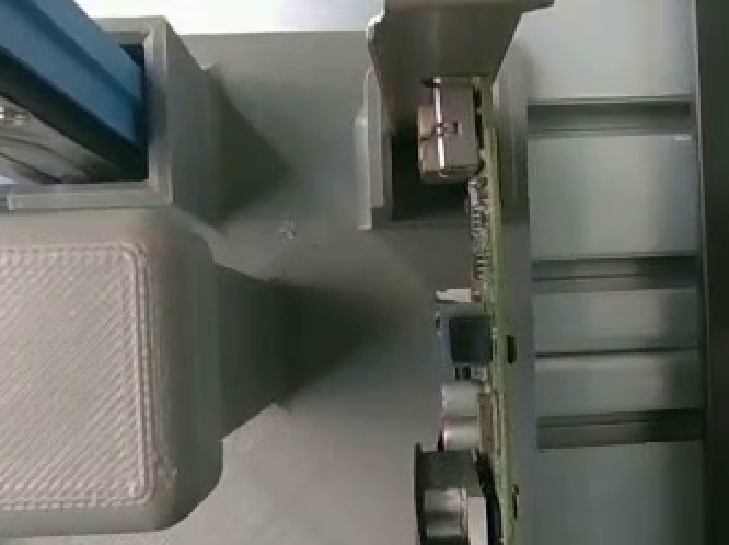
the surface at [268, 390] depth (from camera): 190 mm
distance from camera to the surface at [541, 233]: 220 mm
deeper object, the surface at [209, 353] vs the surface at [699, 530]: the surface at [699, 530]
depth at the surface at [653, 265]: 218 mm
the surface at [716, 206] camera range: 202 mm
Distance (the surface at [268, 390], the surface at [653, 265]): 103 mm
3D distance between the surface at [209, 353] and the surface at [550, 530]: 158 mm
